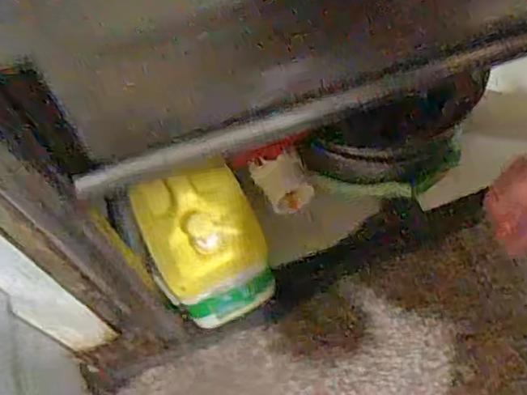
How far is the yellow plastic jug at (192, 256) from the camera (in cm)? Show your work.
Opposite edges: (181, 171), (233, 320)
Physical size ≈ 20.9 cm
Size in the image = √((233 - 181)² + (320 - 171)²) = 158 px
Focal length ≈ 560 px
Distance = focal length × physical size / size in the image = 560 × 20.9 / 158 = 74.1 cm
